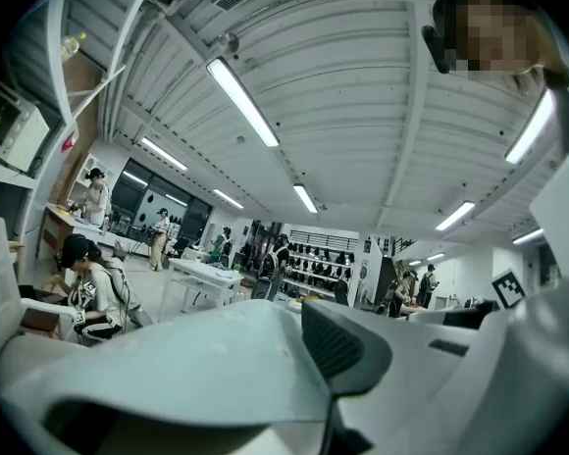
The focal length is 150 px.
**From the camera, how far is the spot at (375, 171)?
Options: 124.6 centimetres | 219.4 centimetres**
219.4 centimetres

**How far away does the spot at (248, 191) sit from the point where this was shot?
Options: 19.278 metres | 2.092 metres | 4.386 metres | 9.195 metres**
4.386 metres

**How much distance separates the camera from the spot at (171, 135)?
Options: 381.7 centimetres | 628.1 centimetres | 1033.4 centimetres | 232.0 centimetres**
232.0 centimetres

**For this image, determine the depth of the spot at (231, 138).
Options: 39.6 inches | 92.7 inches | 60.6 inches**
92.7 inches

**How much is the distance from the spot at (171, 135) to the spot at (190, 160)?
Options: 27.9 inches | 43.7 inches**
27.9 inches

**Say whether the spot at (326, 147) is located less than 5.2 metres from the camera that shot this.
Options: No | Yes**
Yes

